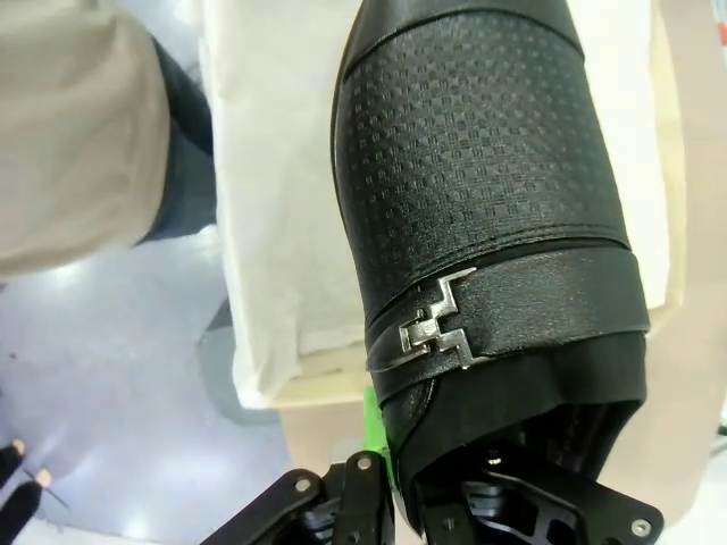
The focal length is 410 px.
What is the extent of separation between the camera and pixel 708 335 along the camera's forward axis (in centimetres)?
39.5

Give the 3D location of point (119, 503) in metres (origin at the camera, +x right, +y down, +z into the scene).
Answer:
(-1.201, 1.094, 1.552)

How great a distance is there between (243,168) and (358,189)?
162 mm

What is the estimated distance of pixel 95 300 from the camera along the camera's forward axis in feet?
4.319

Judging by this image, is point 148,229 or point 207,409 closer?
point 148,229

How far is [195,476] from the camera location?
1.477 metres

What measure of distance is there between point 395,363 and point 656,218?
0.396 meters

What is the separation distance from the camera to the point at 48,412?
4.733 feet

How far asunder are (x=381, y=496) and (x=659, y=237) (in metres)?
0.416

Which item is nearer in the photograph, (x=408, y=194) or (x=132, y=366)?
(x=408, y=194)

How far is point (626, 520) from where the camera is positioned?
2.56 inches

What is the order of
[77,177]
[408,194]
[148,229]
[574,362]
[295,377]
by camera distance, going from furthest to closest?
[148,229] > [77,177] > [295,377] > [408,194] > [574,362]

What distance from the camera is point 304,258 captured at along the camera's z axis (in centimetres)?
36.7

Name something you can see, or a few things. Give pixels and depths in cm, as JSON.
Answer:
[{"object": "shoe", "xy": [489, 227], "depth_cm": 9.4}, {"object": "white tissue paper", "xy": [274, 204], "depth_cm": 29.5}]

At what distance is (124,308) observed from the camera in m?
1.319

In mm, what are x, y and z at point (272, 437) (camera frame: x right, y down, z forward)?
(-342, 578, 1409)

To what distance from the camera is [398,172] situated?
0.108 m

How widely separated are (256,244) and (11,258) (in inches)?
10.82
